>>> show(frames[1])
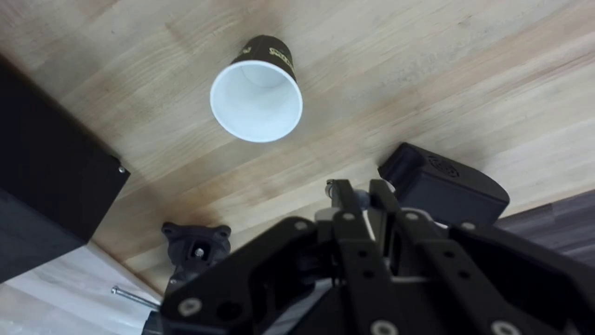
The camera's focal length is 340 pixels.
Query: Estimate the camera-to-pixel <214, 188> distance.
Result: about 21.9in
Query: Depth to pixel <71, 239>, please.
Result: about 16.1in
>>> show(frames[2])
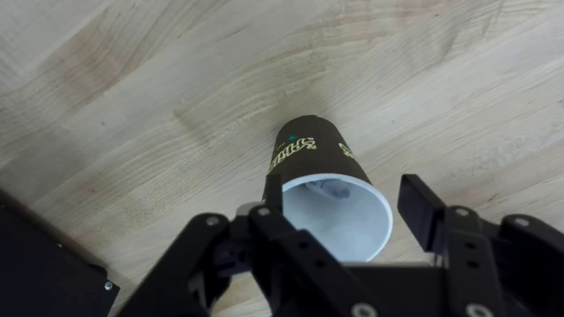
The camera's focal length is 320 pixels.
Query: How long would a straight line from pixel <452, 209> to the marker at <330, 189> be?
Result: about 5.3in
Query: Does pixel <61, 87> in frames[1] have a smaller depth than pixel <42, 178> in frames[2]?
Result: no
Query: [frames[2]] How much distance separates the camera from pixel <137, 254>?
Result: about 14.8in
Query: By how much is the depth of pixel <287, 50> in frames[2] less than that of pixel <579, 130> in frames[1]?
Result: 8.4in
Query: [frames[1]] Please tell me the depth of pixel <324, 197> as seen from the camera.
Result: about 22.2in
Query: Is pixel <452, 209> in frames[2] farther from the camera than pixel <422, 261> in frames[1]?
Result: yes
